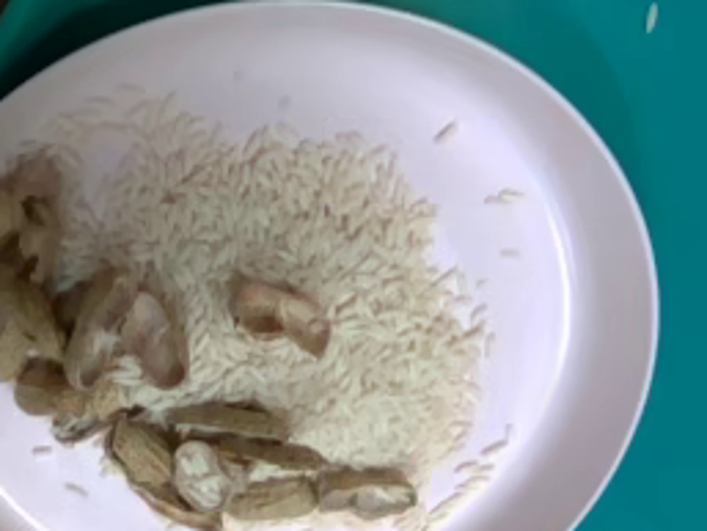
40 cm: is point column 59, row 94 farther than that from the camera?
nope
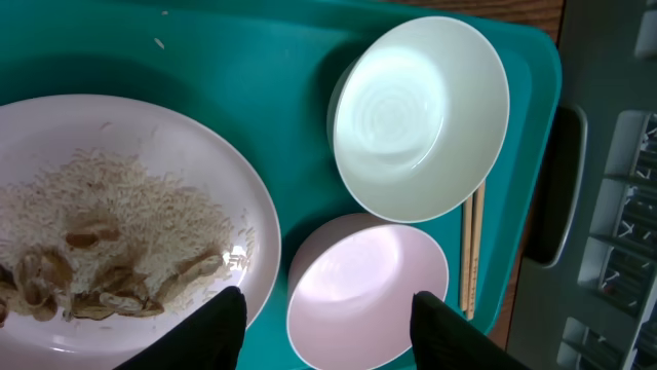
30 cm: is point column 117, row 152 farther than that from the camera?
nope
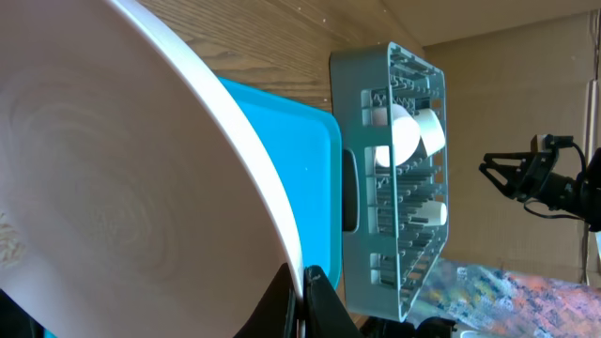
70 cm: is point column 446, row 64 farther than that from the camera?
yep
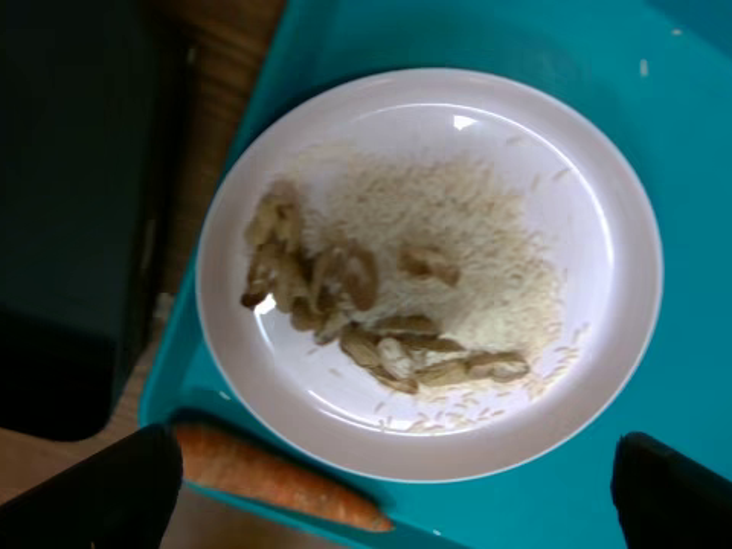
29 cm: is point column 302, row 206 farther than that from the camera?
nope
